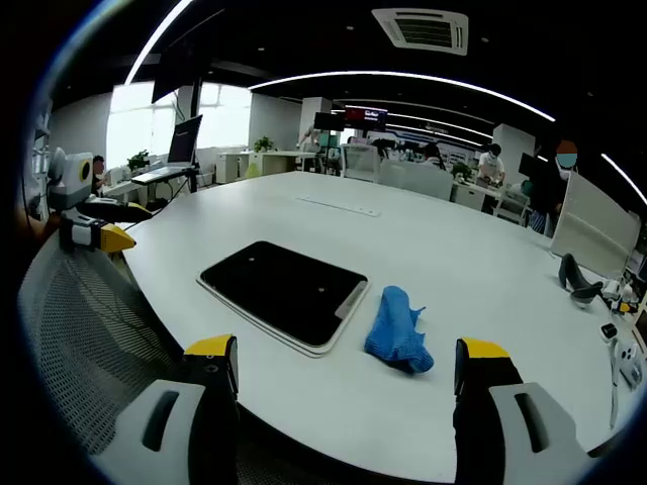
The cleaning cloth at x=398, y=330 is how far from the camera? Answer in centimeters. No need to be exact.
20 cm.
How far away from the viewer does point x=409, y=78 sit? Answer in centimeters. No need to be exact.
Maybe 355 cm.
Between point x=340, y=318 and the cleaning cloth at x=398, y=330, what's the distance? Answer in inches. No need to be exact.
I'd say 3 in.
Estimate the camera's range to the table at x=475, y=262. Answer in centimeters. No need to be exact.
Somewhere near 42 cm.
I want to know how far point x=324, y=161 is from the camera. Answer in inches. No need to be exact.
It's about 162 in away.
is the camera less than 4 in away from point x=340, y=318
No
